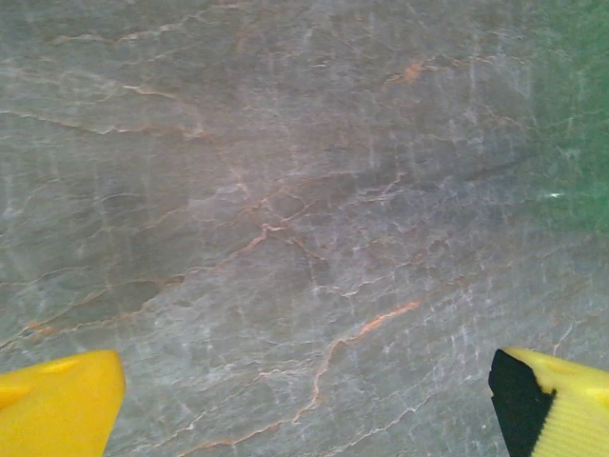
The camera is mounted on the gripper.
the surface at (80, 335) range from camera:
185 mm.
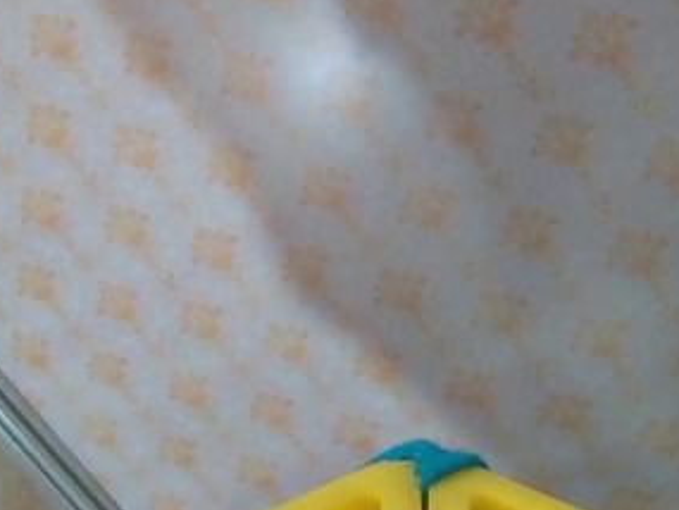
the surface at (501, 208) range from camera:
804 mm.
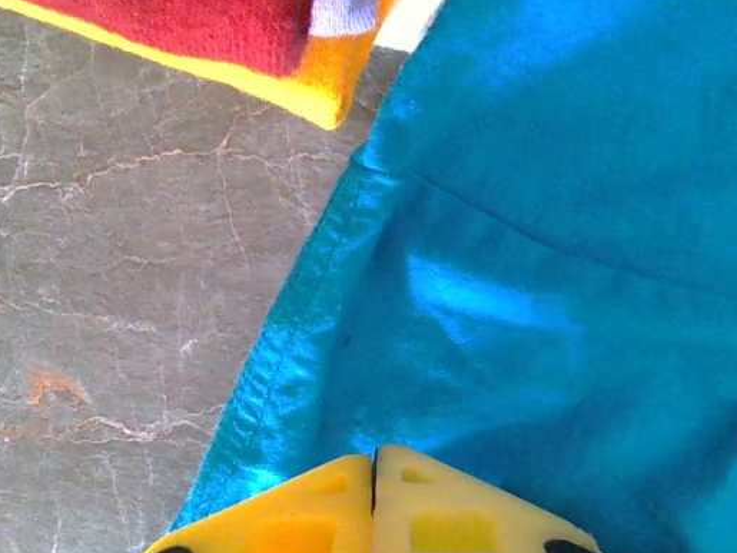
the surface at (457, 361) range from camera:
130 mm.
